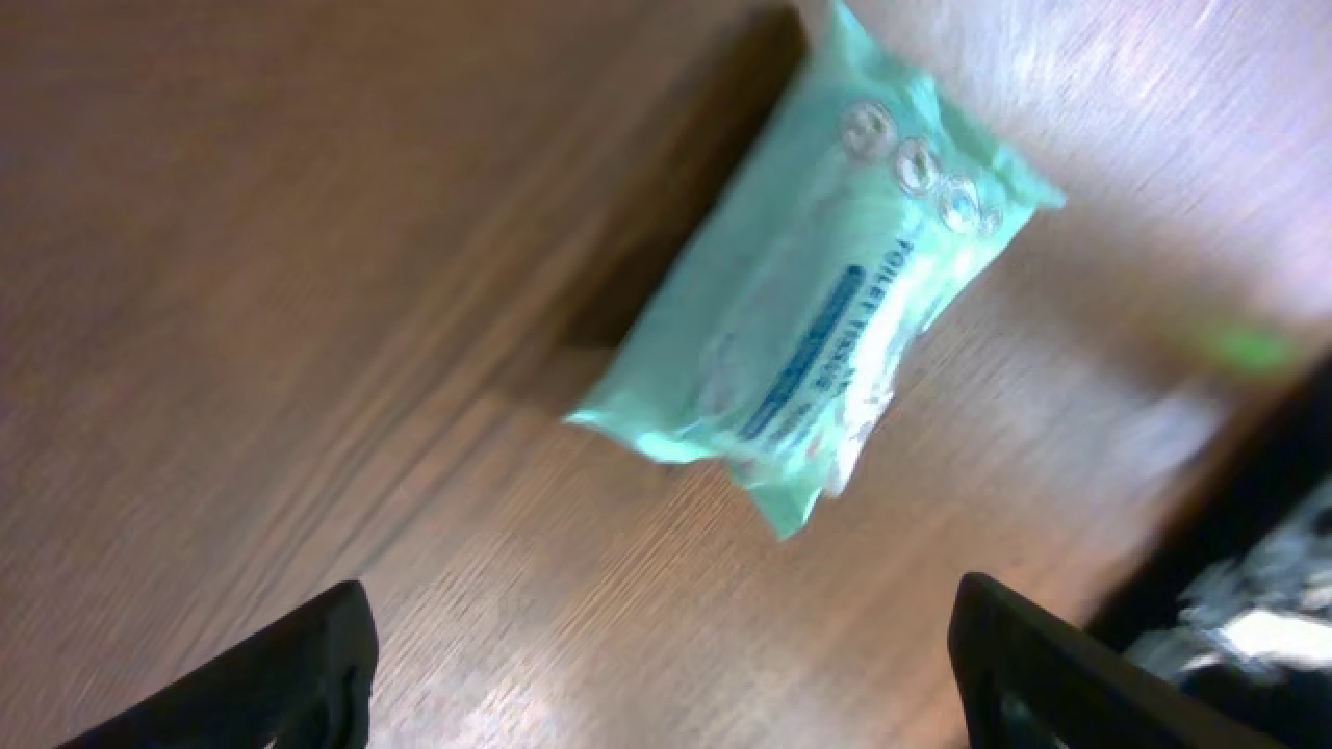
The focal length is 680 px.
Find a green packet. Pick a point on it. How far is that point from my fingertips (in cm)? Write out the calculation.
Where the fingertips would meet: at (662, 614), depth ≈ 9.5 cm
Green packet: at (881, 196), depth ≈ 15.4 cm
Ahead = object depth - fingertip depth = 15.4 - 9.5 = 5.9 cm
Right of the fingertips ≈ 4.9 cm
Down from the fingertips ≈ -7.5 cm
Total distance = √(ahead² + right² + down²) = √(5.9² + 4.9² + (-7.5)²) = 10.7 cm
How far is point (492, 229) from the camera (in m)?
0.169
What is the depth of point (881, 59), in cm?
15.9
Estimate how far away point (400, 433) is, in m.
0.182
